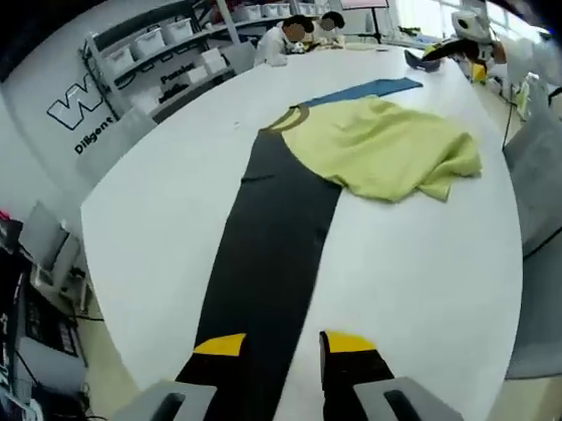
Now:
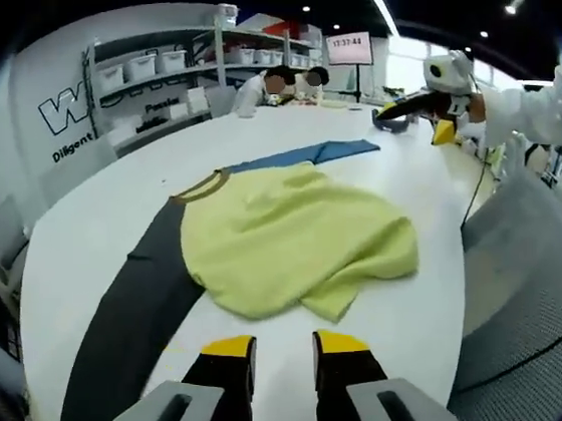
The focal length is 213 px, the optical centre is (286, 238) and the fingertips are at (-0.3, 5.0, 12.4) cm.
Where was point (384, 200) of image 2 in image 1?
[447, 120]
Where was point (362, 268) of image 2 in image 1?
[449, 165]
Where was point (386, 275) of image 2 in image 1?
[464, 172]
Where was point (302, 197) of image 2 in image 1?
[387, 119]
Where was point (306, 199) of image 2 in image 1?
[391, 120]
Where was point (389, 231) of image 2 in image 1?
[459, 141]
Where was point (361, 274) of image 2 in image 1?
[449, 170]
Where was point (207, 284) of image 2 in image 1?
[346, 180]
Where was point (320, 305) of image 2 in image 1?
[432, 188]
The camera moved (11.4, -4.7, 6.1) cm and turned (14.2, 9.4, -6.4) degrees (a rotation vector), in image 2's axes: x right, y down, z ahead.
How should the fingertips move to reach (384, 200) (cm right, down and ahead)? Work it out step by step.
Same point in image 1: (447, 120)
Lens distortion: too large to triangulate
Estimated depth ~ 24.6 cm
Right of the camera ~ 12.3 cm
Down from the camera ~ -4.7 cm
Offset = (right, down, depth) - fingertips = (12.3, -4.7, 24.6) - (-0.3, 5.0, 12.4) = (12.6, -9.7, 12.2) cm
Between the fingers? no
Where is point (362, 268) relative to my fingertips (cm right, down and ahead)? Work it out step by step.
Same point in image 1: (449, 165)
Lens distortion: too large to triangulate
Estimated depth ~ 20.3 cm
Right of the camera ~ 7.6 cm
Down from the camera ~ 3.0 cm
Offset = (right, down, depth) - fingertips = (7.6, 3.0, 20.3) - (-0.3, 5.0, 12.4) = (7.9, -2.0, 7.9) cm
Between the fingers? no
